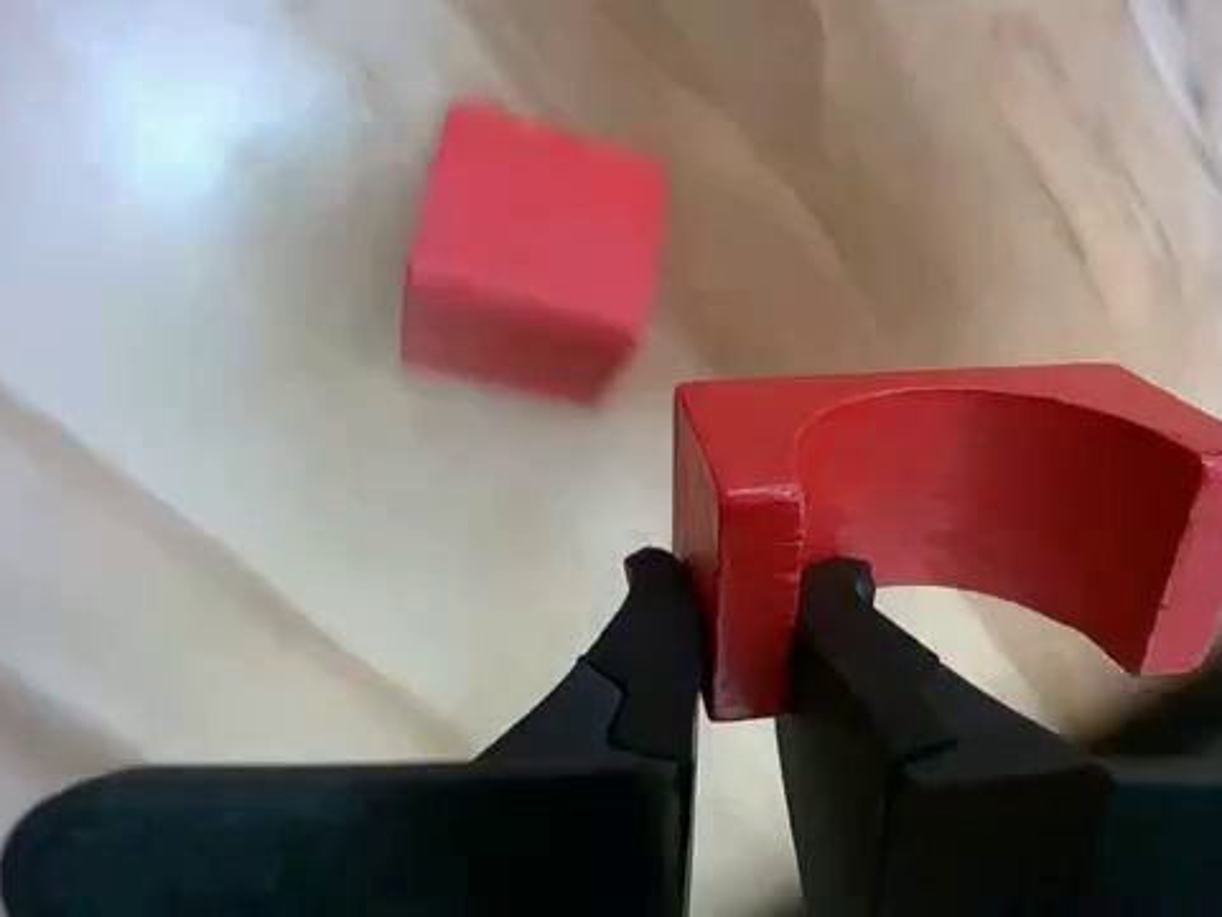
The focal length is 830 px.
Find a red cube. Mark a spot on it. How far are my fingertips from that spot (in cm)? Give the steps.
Where the fingertips would meet: pixel (749, 598), depth ≈ 10.9 cm
Red cube: pixel (535, 250), depth ≈ 10.7 cm
Forward = object depth − fingertip depth = 10.7 − 10.9 = -0.2 cm
Right of the fingertips ≈ -2.8 cm
Down from the fingertips ≈ -4.5 cm
Total distance = √(forward² + right² + down²) = √((-0.2)² + (-2.8)² + (-4.5)²) = 5.3 cm
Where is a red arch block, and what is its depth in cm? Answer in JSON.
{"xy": [734, 551], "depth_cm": 8.2}
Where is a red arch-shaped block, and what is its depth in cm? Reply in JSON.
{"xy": [976, 510], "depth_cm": 11.0}
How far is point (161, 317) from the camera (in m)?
0.118
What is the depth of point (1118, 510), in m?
0.100
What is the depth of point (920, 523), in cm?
11.0
